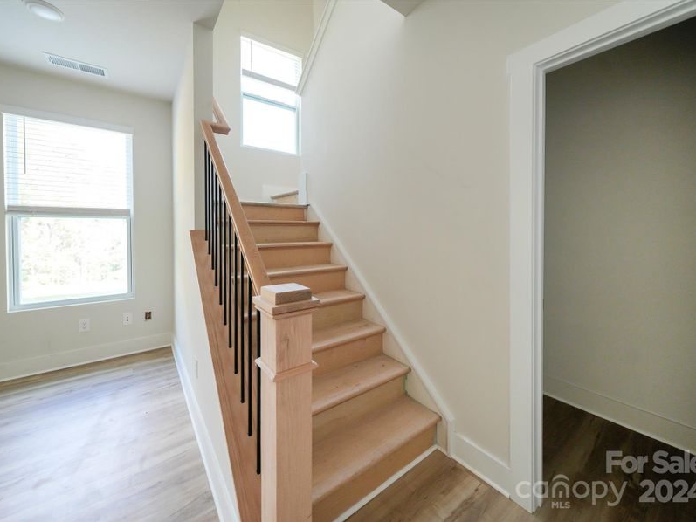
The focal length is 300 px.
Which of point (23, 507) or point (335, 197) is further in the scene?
point (335, 197)

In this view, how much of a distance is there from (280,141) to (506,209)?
3237 mm

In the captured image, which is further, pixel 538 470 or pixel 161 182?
pixel 161 182

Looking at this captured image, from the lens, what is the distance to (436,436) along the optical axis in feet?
5.62

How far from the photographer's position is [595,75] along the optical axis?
6.46 feet

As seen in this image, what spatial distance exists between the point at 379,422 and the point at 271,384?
100cm

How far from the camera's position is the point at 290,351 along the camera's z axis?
0.88 m

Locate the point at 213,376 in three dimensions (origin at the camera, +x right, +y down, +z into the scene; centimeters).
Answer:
(-65, 56, 144)

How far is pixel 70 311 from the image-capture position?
2.71 m

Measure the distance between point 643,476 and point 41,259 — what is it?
4482 millimetres

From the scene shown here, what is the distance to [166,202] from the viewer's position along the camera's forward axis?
318 cm

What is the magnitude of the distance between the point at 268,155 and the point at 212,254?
2317 millimetres

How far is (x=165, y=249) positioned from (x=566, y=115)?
3.74m

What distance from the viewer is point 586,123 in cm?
202

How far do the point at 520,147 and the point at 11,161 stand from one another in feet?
12.4

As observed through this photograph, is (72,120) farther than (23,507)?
Yes

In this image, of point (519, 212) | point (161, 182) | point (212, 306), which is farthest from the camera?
point (161, 182)

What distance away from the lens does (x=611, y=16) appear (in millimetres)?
1082

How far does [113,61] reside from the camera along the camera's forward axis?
2369 millimetres

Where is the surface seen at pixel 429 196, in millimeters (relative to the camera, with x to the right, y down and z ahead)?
(467, -373, 1761)

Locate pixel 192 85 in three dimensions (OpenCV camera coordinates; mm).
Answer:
(-1051, -1184, 1992)

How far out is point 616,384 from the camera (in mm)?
1984

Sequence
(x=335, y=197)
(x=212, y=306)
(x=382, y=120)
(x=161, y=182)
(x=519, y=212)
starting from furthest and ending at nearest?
(x=161, y=182)
(x=335, y=197)
(x=382, y=120)
(x=212, y=306)
(x=519, y=212)
